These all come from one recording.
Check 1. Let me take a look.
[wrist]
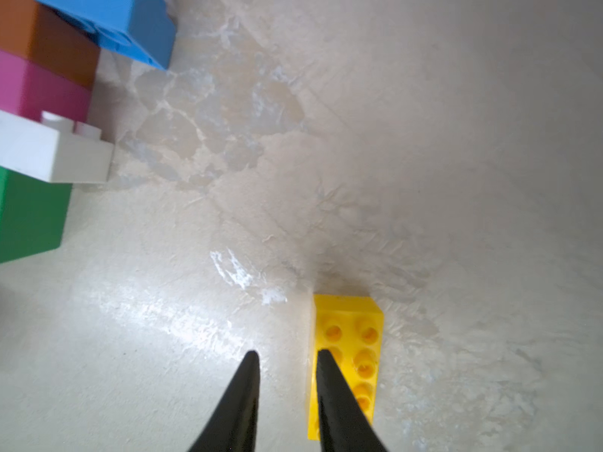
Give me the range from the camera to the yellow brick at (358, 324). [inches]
4.7
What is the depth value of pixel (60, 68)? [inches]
3.9
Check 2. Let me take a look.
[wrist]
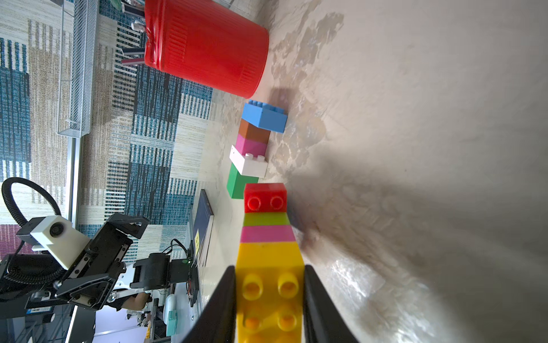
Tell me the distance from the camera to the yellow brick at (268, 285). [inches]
3.2
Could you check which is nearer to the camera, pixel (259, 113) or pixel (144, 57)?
pixel (259, 113)
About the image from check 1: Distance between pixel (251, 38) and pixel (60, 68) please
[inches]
3.2
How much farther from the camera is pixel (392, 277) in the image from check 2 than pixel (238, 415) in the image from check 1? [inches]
1.4
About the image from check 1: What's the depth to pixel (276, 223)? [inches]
5.2
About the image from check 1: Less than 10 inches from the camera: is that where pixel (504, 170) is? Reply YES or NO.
YES
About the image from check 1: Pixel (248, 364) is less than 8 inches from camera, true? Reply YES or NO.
YES
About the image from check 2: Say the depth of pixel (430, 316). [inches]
3.4
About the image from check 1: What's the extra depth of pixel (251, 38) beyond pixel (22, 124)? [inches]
1.2
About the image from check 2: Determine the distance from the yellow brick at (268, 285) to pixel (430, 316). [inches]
2.9
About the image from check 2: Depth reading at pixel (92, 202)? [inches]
28.9
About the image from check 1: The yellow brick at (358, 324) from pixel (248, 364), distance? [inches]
2.2
